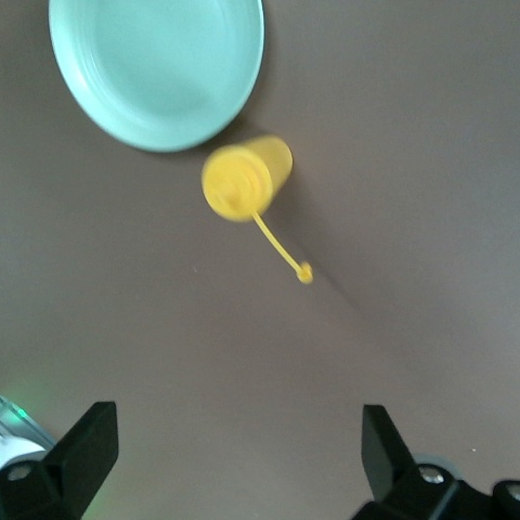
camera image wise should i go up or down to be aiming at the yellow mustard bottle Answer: up
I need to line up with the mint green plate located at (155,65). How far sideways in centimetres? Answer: left 9.6 cm
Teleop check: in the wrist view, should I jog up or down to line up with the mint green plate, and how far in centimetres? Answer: up 21.7 cm
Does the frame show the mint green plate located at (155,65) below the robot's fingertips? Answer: no
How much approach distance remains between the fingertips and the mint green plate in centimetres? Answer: about 25.7 cm
